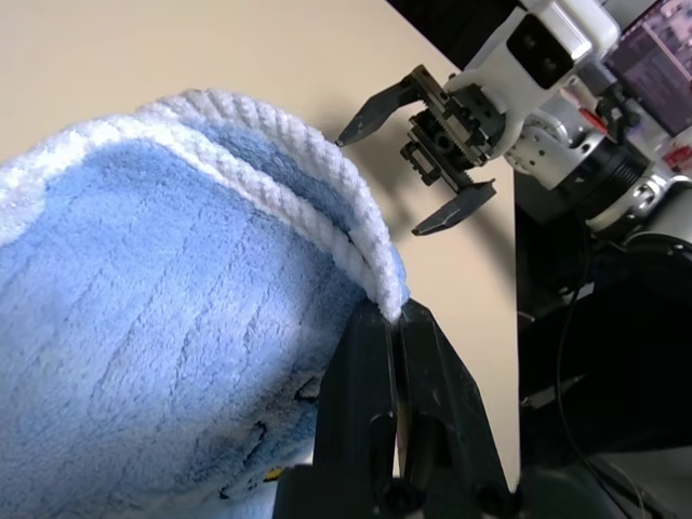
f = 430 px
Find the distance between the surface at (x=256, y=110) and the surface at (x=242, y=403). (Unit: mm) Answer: 74 millimeters.
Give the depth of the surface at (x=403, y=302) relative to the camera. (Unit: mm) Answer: 106 millimeters.
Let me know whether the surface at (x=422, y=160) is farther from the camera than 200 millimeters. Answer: Yes.
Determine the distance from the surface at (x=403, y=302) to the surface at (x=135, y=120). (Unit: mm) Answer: 79 millimeters.
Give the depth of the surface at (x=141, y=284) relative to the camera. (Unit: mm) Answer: 103 millimeters.
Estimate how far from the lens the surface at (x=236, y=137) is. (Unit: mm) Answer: 108 millimeters.
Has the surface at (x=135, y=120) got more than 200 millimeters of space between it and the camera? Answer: No.
